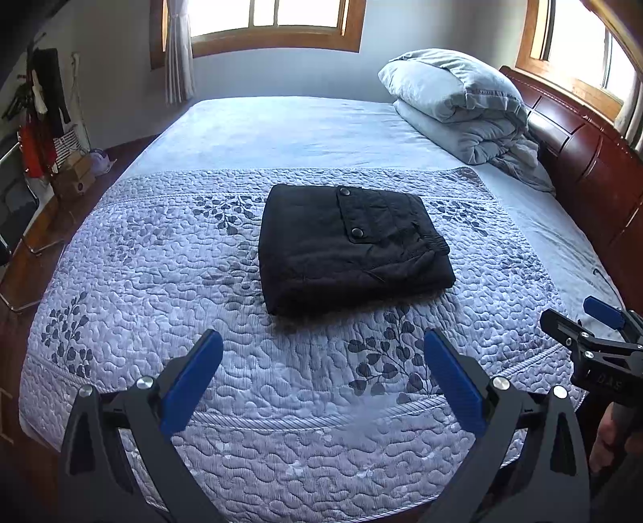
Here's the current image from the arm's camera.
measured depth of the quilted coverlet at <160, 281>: 353 millimetres
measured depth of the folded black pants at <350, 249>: 343 millimetres
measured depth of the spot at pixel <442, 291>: 398 millimetres
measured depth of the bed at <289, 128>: 863 millimetres
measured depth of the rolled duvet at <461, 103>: 697 millimetres
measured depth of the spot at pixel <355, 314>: 358 millimetres
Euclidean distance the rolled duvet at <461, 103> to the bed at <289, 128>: 698 millimetres
